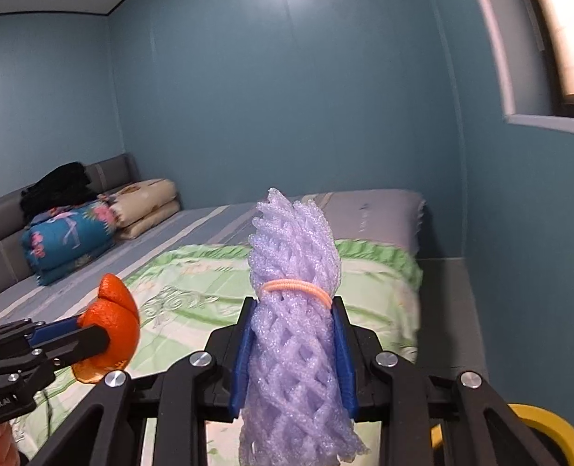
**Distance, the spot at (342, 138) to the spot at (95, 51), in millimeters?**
Looks like 2505 millimeters.

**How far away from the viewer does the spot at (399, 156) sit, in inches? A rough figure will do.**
Estimated at 59 inches.

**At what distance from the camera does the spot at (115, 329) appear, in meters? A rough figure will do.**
The spot at (115, 329) sits about 0.15 meters away.

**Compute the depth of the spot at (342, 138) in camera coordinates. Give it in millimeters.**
1587 millimeters or so.

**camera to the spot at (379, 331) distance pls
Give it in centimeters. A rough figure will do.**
The camera is 51 centimeters from the spot at (379, 331).

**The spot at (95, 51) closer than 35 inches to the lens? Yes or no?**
no

